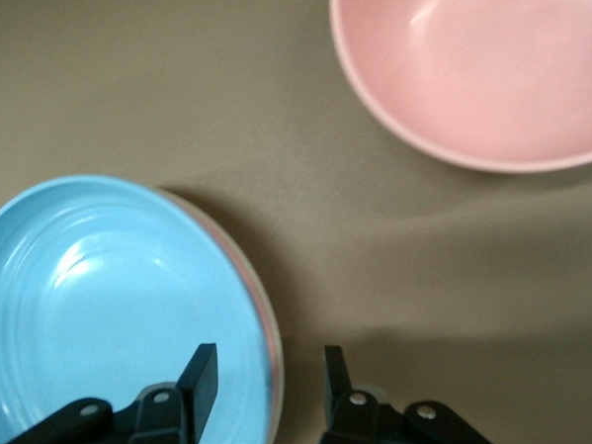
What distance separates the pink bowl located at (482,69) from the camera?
about 17.4 cm

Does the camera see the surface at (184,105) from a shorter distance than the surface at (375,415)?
no

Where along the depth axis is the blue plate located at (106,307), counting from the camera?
about 22.3 cm

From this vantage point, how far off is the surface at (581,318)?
about 17.4 cm

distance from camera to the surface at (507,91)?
about 17.0 cm

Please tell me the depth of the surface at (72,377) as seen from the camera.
about 22.9 cm

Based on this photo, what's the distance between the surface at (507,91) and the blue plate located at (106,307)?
about 23.9 cm

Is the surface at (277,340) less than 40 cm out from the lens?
yes

